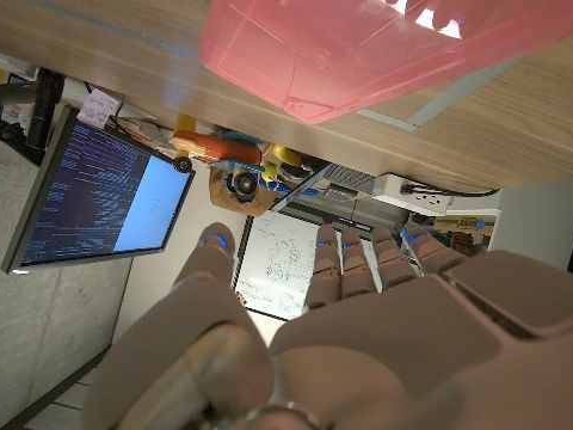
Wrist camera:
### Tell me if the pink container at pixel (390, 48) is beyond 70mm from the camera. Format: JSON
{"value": true}

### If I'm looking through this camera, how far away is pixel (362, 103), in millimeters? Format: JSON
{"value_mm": 186}

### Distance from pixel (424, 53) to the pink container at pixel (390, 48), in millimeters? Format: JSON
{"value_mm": 16}

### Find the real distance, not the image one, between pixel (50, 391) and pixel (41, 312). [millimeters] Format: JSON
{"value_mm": 595}

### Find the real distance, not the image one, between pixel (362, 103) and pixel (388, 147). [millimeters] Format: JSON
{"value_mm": 251}

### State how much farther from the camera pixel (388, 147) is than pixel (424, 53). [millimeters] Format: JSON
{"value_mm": 284}

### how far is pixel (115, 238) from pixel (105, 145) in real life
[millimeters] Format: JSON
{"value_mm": 298}

